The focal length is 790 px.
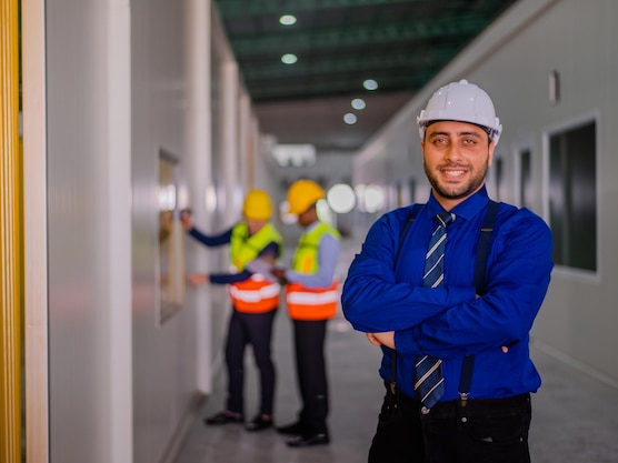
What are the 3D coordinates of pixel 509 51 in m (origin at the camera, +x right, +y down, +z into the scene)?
(2.33, -2.09, 9.22)

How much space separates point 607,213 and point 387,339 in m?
4.84

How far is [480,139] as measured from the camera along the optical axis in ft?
6.80

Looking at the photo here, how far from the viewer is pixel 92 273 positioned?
304 centimetres

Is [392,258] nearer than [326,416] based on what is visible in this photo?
Yes

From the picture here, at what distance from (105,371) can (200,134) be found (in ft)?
10.1

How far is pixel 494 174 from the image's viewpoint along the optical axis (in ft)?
33.5

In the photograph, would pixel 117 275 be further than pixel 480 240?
Yes

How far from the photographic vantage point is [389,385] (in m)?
2.16

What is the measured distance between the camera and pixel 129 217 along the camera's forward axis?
329cm

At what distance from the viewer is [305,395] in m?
4.69

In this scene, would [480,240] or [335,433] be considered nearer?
[480,240]

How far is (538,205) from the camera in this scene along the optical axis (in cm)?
830

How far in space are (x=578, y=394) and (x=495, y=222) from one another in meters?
4.43

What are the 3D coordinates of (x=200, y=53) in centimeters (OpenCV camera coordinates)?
(-81, -133, 594)

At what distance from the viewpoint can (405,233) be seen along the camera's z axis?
2157 mm

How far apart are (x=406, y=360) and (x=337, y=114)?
65.4 ft

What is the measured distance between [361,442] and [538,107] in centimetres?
477

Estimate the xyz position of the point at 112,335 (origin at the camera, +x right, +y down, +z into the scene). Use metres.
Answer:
(-0.80, 0.42, 3.22)

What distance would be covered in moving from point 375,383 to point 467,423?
15.0 feet

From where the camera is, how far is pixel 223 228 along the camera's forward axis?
8646 mm

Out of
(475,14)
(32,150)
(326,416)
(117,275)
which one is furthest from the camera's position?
(475,14)

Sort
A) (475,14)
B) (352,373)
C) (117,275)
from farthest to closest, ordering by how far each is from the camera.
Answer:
(475,14) > (352,373) > (117,275)
